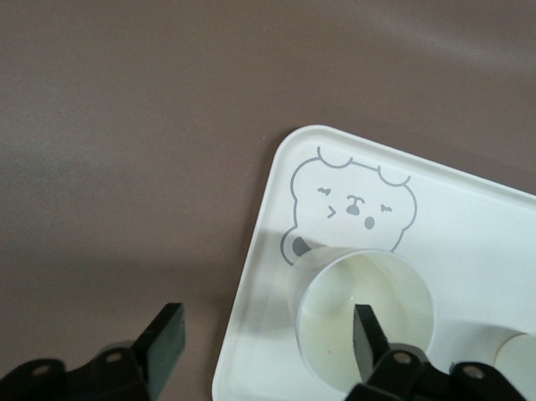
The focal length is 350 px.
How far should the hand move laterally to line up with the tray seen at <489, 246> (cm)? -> Probably 17.3 centimeters to the right.
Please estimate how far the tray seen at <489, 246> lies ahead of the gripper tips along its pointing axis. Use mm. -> Roughly 119 millimeters.
